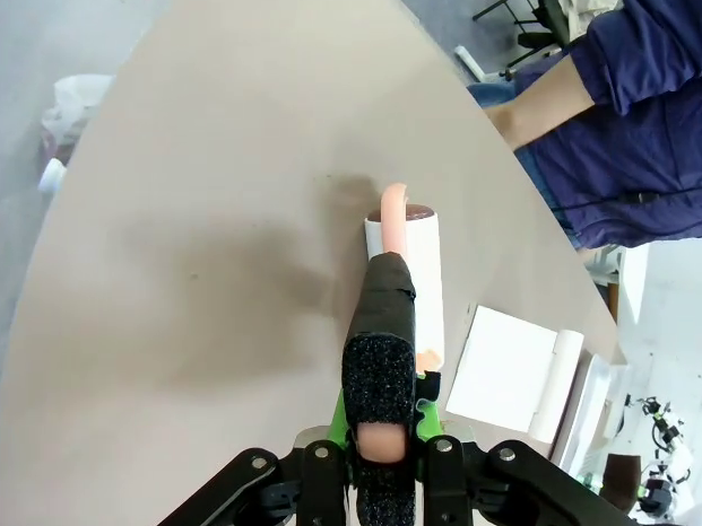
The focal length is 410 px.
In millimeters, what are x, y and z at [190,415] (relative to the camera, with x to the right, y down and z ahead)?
(-83, 79, 190)

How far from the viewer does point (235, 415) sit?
0.209 m

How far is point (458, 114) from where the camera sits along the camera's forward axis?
31.8 cm

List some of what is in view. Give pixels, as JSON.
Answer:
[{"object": "roller", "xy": [413, 263]}]

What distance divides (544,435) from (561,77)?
18.28 inches

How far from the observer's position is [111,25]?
0.806m

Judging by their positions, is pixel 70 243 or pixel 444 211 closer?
pixel 70 243

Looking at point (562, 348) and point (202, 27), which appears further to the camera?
point (562, 348)

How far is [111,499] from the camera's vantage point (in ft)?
0.521

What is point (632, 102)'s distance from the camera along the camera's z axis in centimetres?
43.6

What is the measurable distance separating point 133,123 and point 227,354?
0.124 m

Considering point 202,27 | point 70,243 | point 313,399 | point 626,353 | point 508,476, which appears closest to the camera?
point 508,476

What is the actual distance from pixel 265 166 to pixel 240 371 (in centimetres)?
11.0

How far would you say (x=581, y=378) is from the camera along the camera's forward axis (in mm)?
655

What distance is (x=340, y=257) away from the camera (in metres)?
0.249

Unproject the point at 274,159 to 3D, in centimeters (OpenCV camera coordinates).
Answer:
(-4.1, -5.5, 21.0)

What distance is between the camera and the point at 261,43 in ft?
0.641

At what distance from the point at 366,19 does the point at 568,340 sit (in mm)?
321
